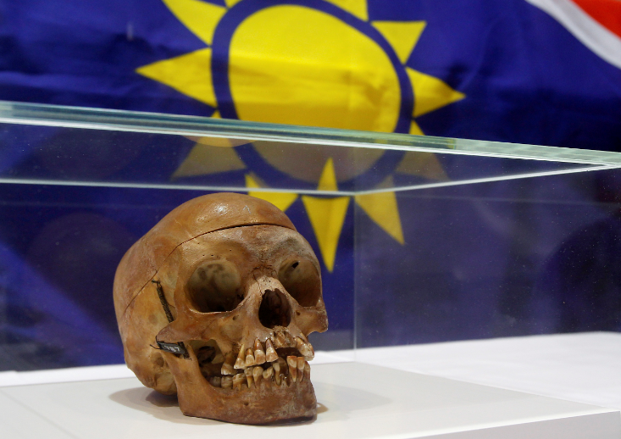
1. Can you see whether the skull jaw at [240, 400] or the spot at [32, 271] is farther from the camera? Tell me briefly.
It's the spot at [32, 271].
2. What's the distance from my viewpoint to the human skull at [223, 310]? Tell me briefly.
Depth: 0.873 m.
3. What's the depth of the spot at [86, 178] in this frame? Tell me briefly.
Around 1.035 m.
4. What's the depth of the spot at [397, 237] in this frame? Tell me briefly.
I'd say 1.173 m.
